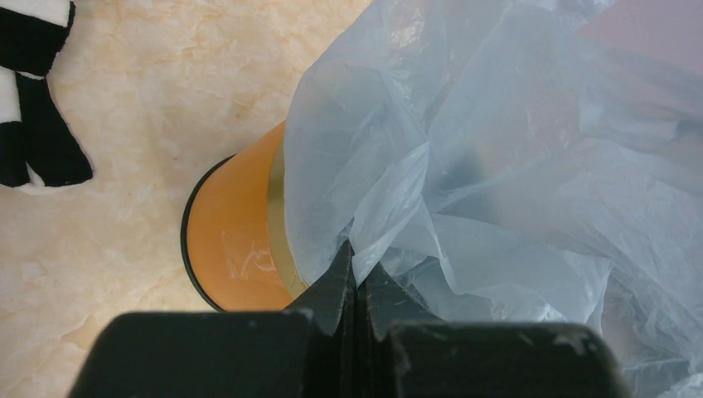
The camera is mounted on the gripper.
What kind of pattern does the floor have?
Marbled beige
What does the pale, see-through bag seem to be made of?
It seems to be made of thin plastic film.
quick q: the spot at [110, 138] under 22 cm from the cam? (yes/no)
No
If I'm looking through this camera, how far away is the bin wall at [233, 241]?
28.7 cm
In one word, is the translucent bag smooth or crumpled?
Crumpled
